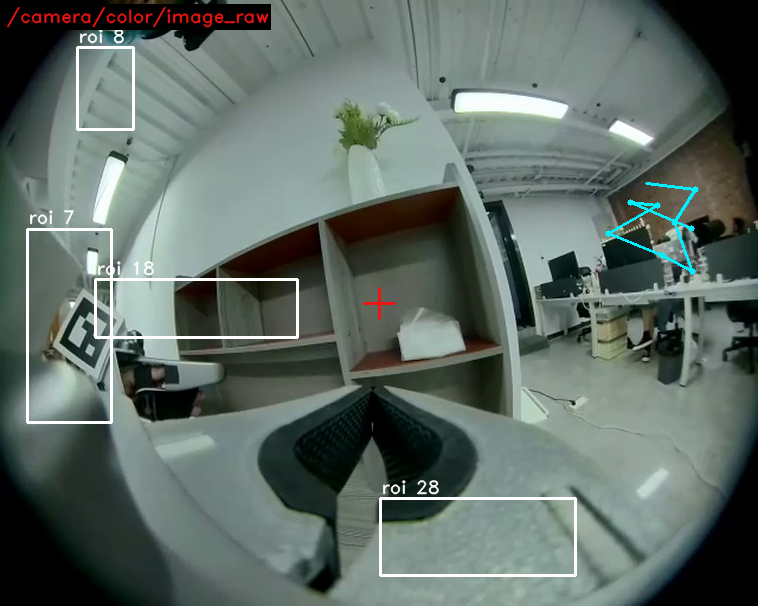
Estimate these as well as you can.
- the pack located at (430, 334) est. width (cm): 10
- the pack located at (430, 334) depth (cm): 27
